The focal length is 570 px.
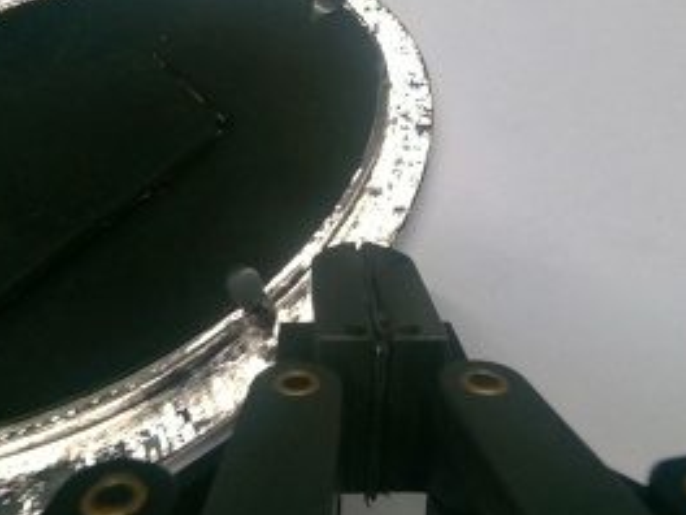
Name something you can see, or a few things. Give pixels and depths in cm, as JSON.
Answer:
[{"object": "small clip", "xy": [245, 290], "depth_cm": 9.0}]

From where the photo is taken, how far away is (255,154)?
11.7 centimetres

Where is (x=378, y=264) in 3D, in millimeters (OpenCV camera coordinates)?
(6, 1, 93)

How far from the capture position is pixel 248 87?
131mm

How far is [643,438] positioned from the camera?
0.111 meters

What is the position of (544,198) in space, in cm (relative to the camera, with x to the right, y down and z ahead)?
(4.7, -1.4, 13.7)

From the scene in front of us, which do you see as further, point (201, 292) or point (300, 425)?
point (201, 292)

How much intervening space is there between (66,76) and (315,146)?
68 millimetres

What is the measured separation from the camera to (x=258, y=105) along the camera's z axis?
0.417ft

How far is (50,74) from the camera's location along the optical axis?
135 mm

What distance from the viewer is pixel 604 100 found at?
155mm

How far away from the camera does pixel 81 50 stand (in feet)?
0.466

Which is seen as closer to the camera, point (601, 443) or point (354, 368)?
point (354, 368)

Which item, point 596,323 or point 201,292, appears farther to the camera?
point 596,323

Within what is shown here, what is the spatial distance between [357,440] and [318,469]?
22mm

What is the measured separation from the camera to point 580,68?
160 millimetres

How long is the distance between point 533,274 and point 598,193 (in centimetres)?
3.0

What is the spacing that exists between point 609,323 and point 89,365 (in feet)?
0.336
